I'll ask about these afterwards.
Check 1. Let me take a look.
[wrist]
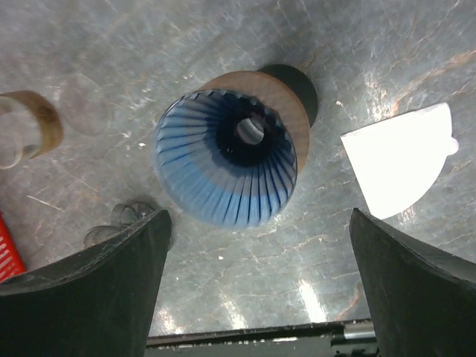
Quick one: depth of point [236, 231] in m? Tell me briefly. Point [236, 231] sits about 0.474 m away.
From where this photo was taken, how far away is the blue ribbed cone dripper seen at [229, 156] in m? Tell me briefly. Roughly 0.253 m.
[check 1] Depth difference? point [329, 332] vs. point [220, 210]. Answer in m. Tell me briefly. Approximately 0.277 m.
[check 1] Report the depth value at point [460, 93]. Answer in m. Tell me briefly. Maybe 0.312 m.
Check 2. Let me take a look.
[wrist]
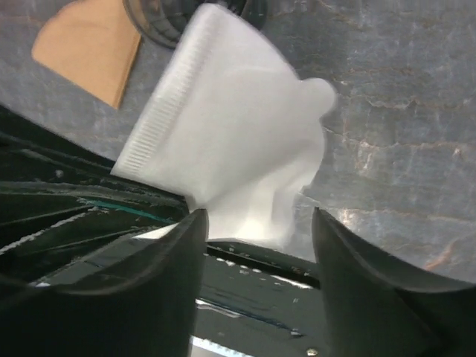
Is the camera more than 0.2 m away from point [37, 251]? No.
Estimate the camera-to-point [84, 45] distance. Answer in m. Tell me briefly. Approximately 0.360 m.
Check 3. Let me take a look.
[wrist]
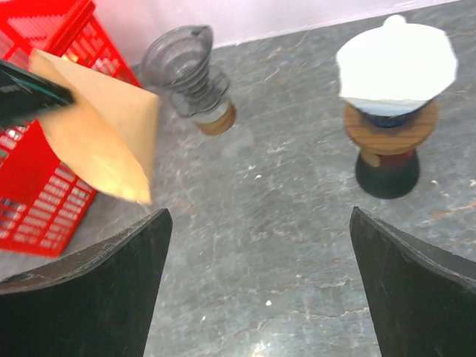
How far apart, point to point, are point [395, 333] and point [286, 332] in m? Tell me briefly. Close to 0.351 m.
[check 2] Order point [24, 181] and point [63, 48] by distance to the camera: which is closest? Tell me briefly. The nearer one is point [24, 181].
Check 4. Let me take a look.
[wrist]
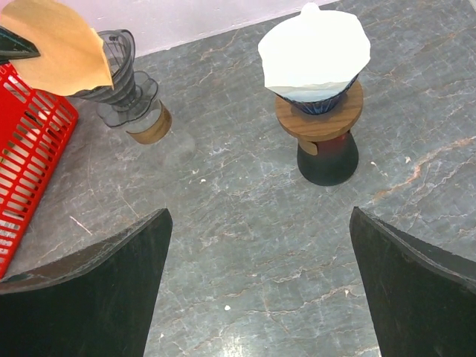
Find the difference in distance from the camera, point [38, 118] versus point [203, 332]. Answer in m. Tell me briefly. That's about 0.184 m.
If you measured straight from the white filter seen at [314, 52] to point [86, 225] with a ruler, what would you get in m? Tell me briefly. roughly 0.475 m
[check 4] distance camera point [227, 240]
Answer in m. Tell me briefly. About 0.473 m.
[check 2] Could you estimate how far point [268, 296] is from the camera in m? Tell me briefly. About 0.365 m from the camera.
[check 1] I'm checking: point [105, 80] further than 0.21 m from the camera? Yes.
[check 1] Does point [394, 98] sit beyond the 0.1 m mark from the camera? Yes.
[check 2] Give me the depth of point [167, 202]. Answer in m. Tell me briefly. Close to 0.134 m.
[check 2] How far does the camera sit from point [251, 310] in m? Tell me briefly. Roughly 0.374 m.
